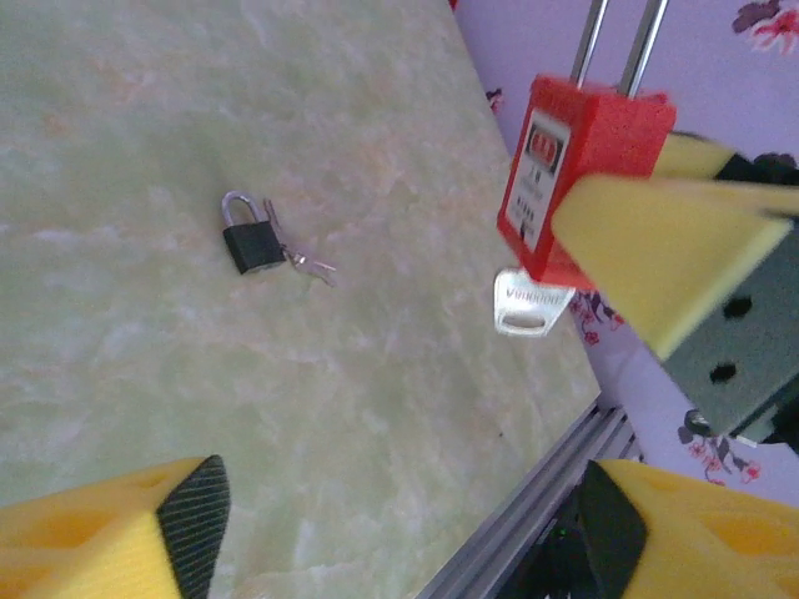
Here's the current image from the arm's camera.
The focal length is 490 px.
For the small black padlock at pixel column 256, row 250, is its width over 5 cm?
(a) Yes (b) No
(b)
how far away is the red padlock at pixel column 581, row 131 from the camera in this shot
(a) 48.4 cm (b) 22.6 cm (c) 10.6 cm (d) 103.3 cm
(c)
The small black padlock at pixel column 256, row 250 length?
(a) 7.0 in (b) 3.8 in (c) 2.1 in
(c)
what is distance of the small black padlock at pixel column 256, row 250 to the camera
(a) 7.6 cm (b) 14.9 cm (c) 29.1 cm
(c)
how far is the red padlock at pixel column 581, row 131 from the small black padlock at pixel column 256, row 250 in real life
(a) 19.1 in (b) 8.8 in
(b)
